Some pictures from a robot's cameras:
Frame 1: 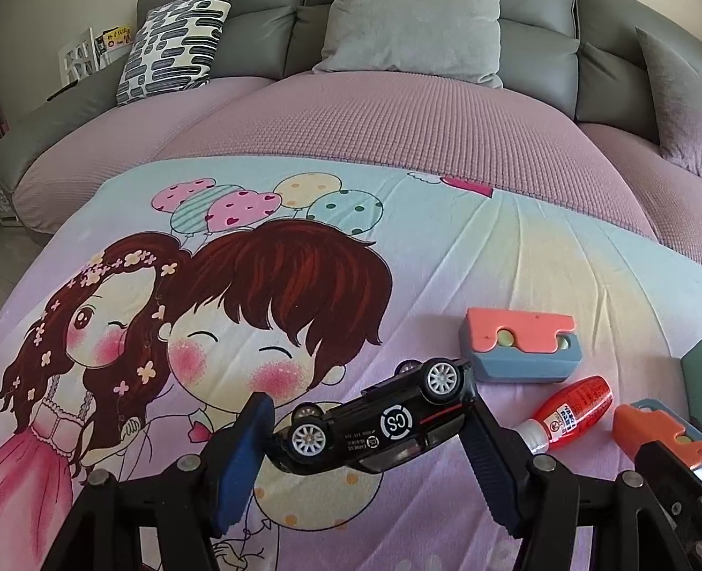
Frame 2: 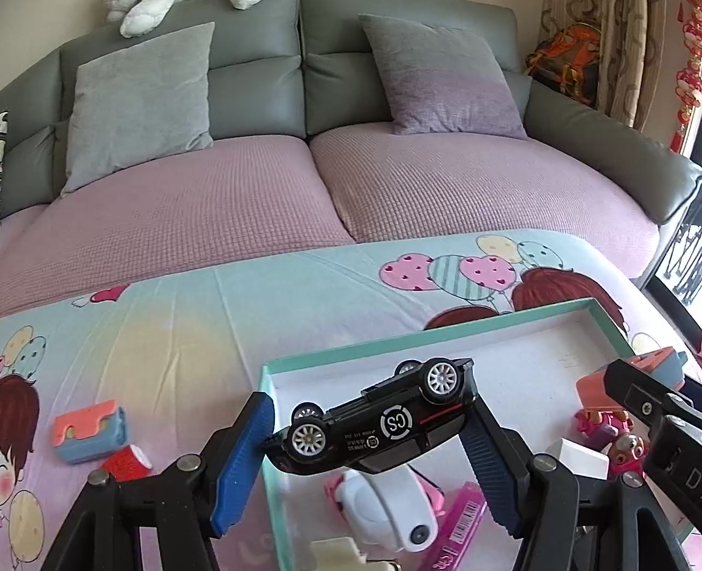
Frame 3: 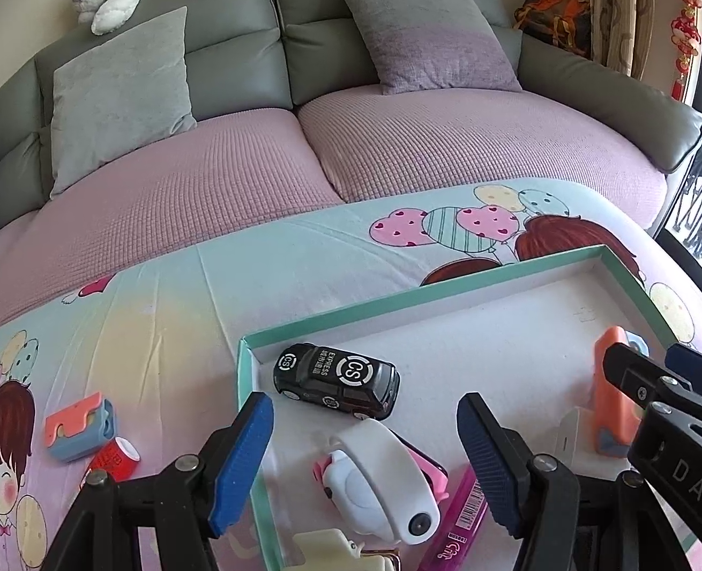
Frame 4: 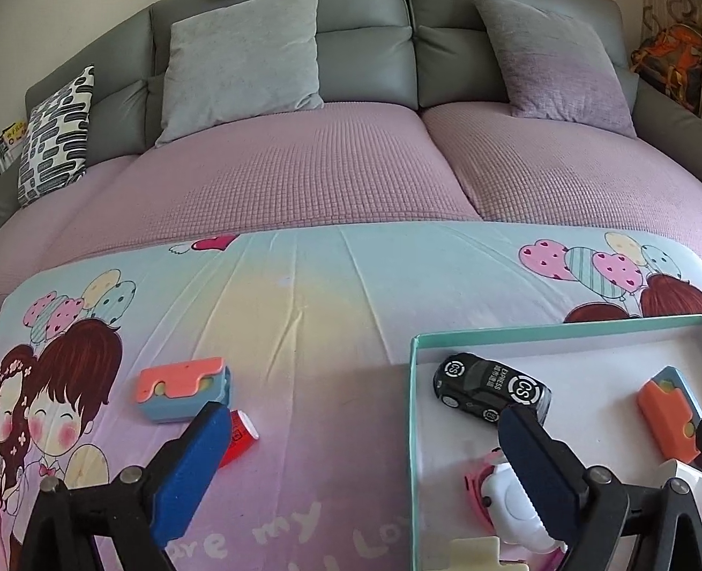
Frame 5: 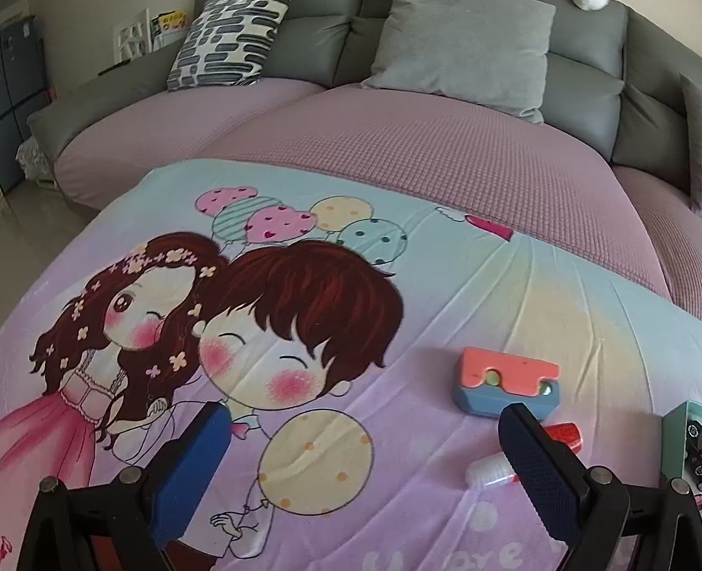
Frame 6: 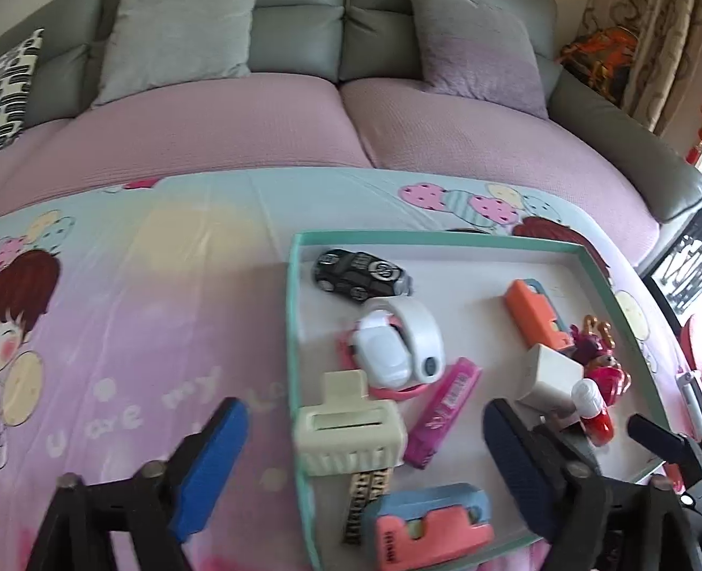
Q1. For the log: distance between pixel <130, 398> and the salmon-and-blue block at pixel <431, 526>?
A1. Approx. 19.8 cm

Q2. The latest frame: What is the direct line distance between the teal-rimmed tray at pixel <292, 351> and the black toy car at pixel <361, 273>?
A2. Approx. 7.4 cm

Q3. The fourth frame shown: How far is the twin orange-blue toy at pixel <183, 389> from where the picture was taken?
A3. Approx. 18.8 cm

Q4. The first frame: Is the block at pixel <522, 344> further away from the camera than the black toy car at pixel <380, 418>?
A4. Yes

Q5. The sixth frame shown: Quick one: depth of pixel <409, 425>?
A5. Approx. 18.4 cm

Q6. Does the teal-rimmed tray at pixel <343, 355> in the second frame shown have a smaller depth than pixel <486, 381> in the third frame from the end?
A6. No

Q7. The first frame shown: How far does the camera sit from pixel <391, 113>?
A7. Approx. 41.5 cm

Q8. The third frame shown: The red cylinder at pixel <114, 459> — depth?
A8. Approx. 14.6 cm

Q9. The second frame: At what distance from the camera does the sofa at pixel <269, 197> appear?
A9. Approx. 46.1 cm

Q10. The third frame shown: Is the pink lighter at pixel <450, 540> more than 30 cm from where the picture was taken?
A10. No

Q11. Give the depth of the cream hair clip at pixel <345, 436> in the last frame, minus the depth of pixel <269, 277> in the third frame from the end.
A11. -13.7 cm

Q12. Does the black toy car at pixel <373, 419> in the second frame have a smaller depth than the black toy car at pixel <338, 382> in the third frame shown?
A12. Yes

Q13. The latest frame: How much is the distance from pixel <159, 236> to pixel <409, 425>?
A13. Approx. 26.2 cm

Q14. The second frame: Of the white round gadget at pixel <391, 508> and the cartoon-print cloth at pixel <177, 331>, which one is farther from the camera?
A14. The cartoon-print cloth

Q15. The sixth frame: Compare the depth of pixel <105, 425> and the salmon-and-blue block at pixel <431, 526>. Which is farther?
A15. Pixel <105, 425>

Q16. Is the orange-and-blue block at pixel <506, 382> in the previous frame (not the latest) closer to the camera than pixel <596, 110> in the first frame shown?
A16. Yes

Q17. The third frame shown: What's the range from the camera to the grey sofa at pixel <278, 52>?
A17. Approx. 69.9 cm

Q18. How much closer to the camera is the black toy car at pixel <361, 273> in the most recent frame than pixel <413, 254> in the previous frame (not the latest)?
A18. 4.1 cm

